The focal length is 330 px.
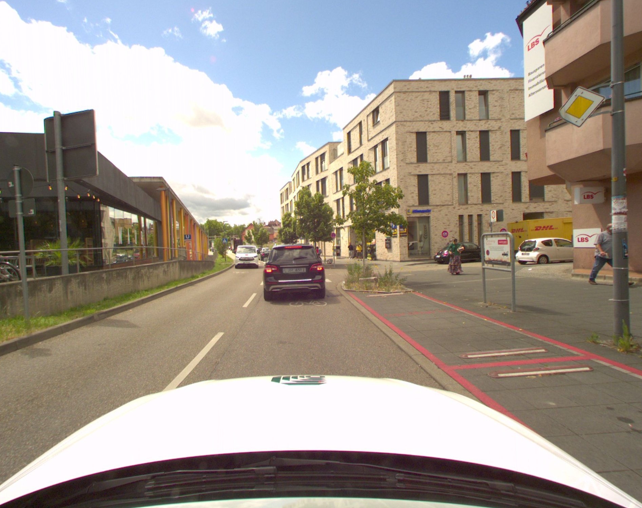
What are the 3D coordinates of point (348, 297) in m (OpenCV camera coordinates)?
(0.77, 1.29, 10.13)

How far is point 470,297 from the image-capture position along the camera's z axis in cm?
891

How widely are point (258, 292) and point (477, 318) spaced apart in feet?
24.9

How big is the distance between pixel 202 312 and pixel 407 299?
17.7 feet

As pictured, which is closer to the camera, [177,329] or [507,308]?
[177,329]

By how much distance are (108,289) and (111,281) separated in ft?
0.86

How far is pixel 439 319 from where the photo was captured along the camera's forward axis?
6.66 metres

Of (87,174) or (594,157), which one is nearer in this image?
(87,174)

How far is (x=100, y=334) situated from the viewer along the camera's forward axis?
5.90 m

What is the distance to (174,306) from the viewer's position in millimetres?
8913

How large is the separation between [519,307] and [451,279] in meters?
5.57

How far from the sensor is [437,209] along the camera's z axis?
2750 centimetres

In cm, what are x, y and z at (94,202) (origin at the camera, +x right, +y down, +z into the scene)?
(-979, -220, 1339)

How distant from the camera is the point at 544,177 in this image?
1375 centimetres

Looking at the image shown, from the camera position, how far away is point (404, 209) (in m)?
27.1

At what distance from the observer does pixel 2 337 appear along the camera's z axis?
4.90m

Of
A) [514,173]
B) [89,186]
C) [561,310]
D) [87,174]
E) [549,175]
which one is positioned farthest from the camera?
[514,173]

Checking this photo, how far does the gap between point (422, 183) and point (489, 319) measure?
73.8ft

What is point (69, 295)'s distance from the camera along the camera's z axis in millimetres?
7894

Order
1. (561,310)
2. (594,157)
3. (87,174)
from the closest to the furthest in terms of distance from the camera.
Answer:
(561,310) → (87,174) → (594,157)

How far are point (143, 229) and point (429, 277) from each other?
2092 centimetres

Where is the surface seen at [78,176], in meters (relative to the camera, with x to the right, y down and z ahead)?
(-6.75, -2.11, 8.55)

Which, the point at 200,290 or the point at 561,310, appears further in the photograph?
the point at 200,290
